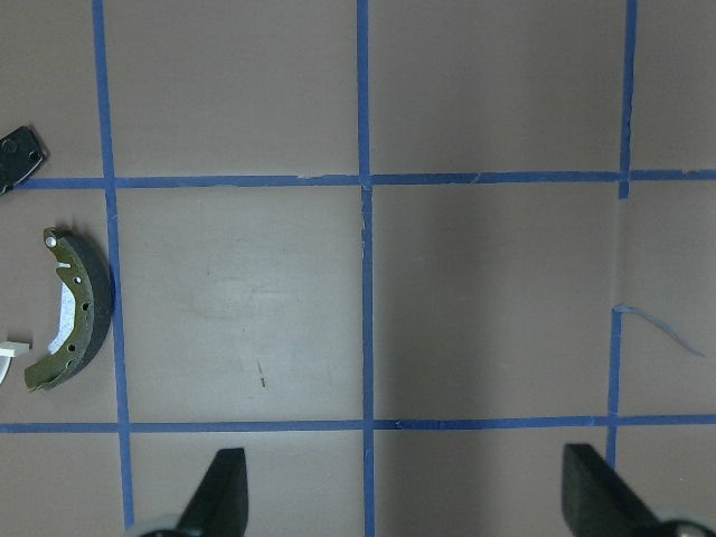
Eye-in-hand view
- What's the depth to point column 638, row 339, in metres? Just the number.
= 0.505
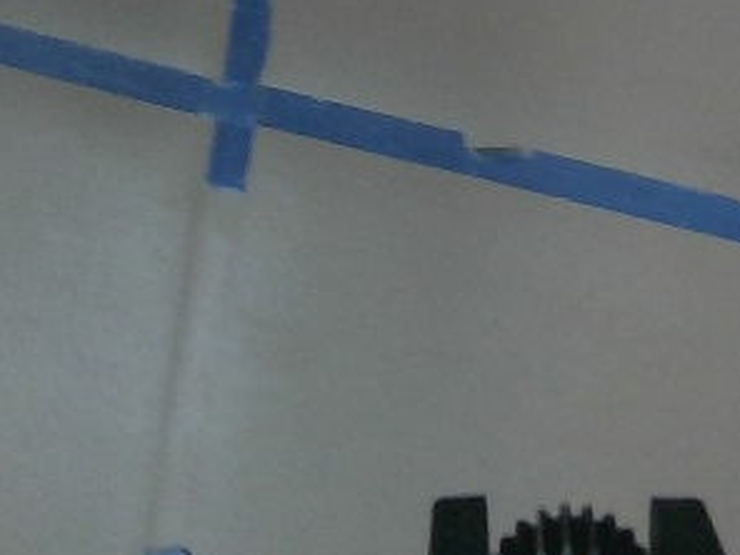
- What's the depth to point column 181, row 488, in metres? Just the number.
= 0.318
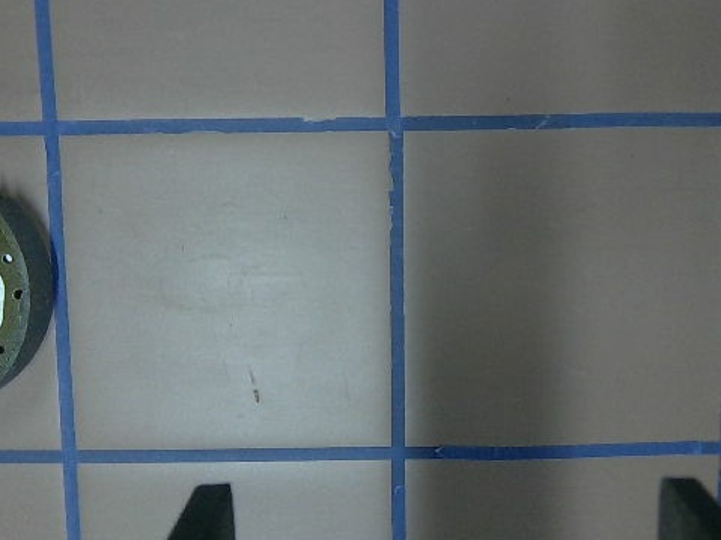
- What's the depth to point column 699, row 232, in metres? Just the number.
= 0.486
